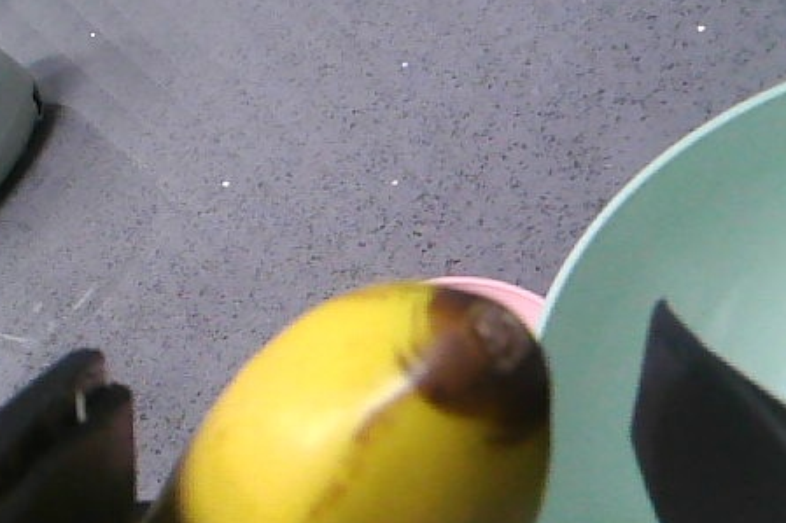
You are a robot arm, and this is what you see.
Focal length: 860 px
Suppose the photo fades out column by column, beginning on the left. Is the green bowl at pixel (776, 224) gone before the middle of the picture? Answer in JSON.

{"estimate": "no"}

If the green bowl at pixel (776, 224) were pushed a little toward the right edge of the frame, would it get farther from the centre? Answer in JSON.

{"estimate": "yes"}

